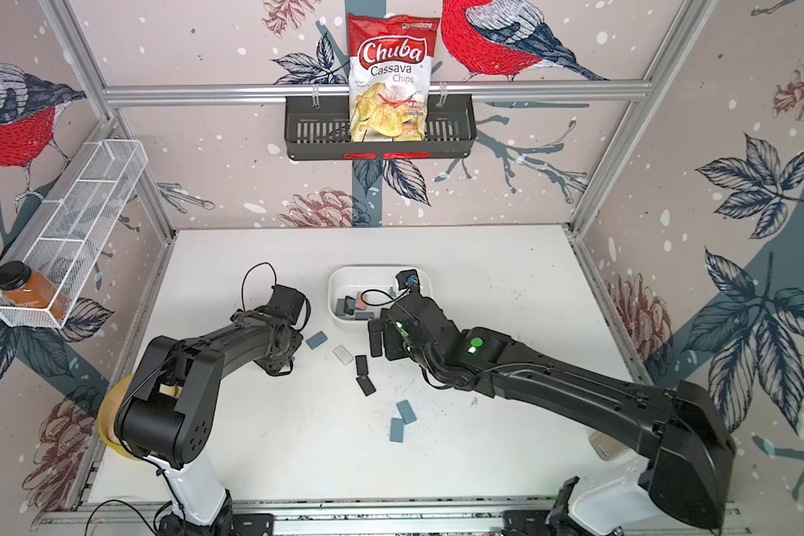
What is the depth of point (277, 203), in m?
1.23
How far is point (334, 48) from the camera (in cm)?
91.4
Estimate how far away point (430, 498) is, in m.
0.81
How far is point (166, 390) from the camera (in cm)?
53.9
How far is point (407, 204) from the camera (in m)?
1.23
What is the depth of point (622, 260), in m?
1.11
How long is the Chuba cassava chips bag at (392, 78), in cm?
25.0
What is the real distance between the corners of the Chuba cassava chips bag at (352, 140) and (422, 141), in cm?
14.8
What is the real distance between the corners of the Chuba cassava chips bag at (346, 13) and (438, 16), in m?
0.19
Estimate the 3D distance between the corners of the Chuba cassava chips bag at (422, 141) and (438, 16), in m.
0.24
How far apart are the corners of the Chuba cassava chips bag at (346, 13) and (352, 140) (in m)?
0.24
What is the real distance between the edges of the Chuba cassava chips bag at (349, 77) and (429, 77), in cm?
16.3
